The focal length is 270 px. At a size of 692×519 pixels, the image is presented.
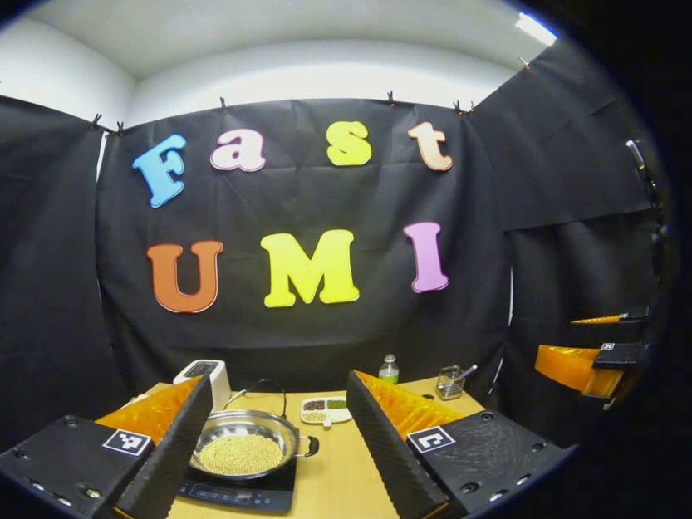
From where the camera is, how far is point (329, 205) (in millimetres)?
936

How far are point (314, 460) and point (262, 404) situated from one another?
1.049 feet

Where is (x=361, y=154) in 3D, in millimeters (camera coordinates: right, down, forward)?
(80, -470, 979)

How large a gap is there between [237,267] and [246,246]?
0.091 meters

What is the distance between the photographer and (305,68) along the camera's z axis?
3.470ft

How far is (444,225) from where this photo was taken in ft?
3.196

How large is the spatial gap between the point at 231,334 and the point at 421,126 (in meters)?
1.243

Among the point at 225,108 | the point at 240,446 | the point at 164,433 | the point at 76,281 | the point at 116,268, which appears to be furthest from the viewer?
the point at 225,108

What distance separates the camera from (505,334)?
0.911m

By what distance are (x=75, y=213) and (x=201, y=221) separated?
0.561m

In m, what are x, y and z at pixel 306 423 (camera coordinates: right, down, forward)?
(-0.078, 0.511, 0.594)

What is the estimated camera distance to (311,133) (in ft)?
3.113

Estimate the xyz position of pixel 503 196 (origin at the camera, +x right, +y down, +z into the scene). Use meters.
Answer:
(0.699, -0.301, 0.972)

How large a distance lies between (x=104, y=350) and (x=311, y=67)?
1818 millimetres

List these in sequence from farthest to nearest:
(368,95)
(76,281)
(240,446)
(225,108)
(368,95) > (225,108) > (76,281) > (240,446)

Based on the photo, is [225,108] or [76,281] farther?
[225,108]

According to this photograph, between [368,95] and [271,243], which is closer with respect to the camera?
[271,243]

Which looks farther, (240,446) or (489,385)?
(489,385)

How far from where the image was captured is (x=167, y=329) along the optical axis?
77.5 centimetres

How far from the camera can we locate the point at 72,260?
58.2cm

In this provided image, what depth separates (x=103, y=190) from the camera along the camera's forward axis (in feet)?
2.449

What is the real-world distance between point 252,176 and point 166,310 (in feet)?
2.149

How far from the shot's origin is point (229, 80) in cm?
100.2
